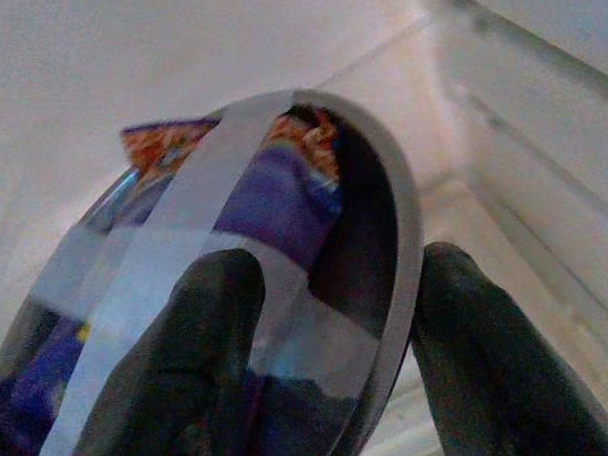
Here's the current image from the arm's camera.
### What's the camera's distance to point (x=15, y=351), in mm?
Its depth is about 162 mm.

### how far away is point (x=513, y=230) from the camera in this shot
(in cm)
Roughly 26.4 cm.

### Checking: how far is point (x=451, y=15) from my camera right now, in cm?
Close to 19.0 cm.

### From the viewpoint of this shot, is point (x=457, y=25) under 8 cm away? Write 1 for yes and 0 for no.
0

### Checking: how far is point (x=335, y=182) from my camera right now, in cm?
Depth: 13.2 cm.

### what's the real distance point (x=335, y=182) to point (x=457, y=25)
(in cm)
Looks like 10.6 cm.

